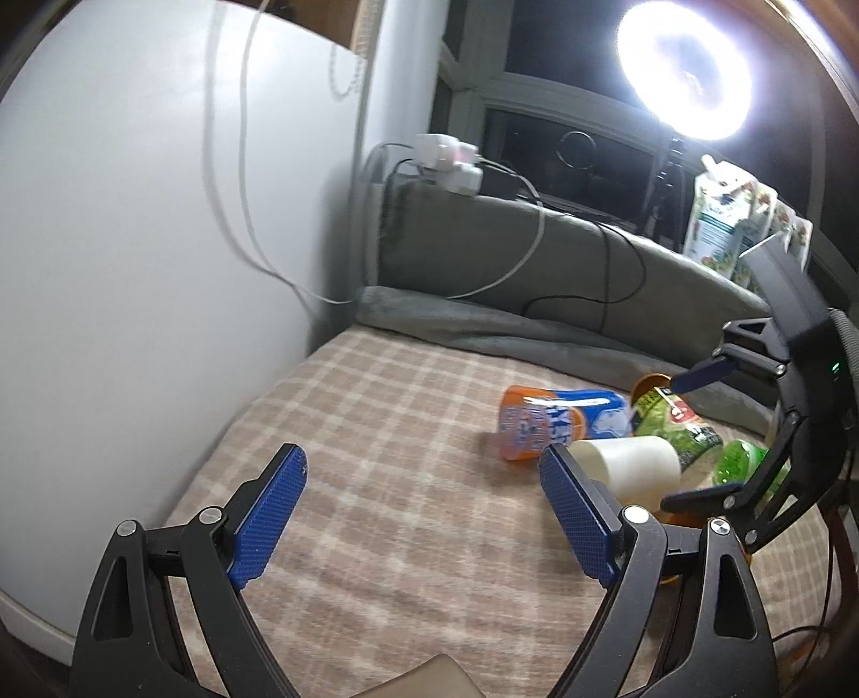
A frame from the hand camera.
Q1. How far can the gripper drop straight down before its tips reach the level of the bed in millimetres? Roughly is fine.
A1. 117 mm

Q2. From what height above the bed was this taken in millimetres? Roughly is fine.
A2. 215 mm

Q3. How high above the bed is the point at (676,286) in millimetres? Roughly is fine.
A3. 155 mm

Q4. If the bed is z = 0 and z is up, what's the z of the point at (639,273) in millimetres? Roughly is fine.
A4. 154 mm

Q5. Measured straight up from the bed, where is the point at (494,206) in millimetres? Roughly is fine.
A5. 184 mm

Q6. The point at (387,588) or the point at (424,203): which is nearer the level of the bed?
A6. the point at (387,588)

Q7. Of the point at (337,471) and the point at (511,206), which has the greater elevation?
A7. the point at (511,206)

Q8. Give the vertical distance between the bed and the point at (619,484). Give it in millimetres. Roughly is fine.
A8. 60 mm

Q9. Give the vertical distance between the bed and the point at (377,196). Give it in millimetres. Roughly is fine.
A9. 173 mm

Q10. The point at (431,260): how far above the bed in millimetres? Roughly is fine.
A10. 93 mm

